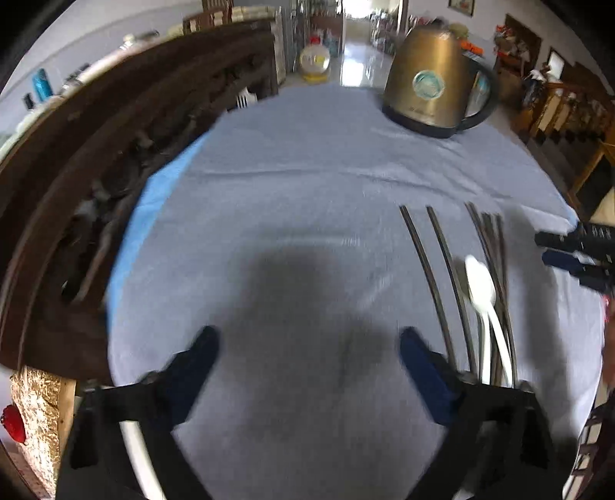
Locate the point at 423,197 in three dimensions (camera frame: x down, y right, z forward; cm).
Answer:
(-7.8, 13.8, 24.7)

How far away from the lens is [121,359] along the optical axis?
15.8cm

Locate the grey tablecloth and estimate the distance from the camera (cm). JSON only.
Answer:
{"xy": [308, 173], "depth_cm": 26.4}

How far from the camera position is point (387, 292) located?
194 millimetres

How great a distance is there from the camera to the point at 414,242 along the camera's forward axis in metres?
0.22

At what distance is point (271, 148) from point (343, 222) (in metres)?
0.16

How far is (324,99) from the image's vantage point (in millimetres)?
380

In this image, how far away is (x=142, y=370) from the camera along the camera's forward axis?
156mm

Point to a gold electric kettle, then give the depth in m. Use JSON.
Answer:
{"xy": [434, 81], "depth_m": 0.256}

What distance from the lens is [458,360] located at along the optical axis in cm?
16.1

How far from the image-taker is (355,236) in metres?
0.22

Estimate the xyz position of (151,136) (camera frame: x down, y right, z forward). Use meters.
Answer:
(-0.176, -0.215, 0.238)

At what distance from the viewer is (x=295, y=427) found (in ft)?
0.47

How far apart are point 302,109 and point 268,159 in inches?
6.56

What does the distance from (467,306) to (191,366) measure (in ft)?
0.74

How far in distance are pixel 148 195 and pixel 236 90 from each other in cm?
35.3

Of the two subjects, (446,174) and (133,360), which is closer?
(133,360)

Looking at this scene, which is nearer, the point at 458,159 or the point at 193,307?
the point at 193,307

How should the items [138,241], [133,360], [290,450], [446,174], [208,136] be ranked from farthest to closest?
[208,136], [446,174], [138,241], [133,360], [290,450]

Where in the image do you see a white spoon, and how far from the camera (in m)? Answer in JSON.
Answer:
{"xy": [481, 289], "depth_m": 0.188}
